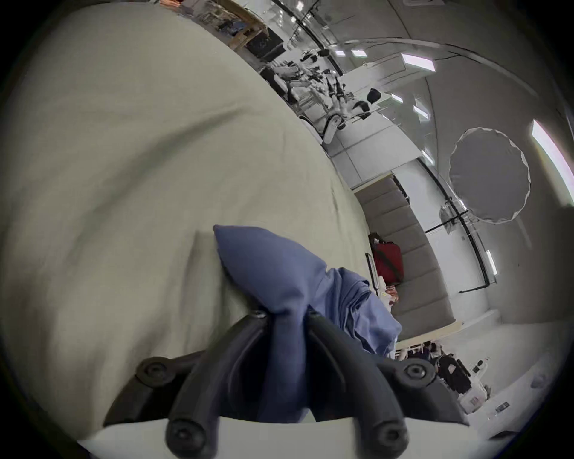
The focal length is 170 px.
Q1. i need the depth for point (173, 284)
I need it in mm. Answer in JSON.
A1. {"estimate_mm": 82}

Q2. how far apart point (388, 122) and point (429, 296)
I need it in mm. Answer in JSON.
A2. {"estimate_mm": 3518}

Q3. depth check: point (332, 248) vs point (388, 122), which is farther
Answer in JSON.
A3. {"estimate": "point (388, 122)"}

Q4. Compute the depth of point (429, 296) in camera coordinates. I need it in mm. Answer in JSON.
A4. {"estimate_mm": 643}

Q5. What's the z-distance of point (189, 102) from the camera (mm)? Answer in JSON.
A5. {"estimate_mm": 145}

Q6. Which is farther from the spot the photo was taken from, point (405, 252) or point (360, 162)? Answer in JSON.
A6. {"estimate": "point (360, 162)"}

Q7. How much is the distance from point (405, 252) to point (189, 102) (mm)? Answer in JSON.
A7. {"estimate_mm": 1115}

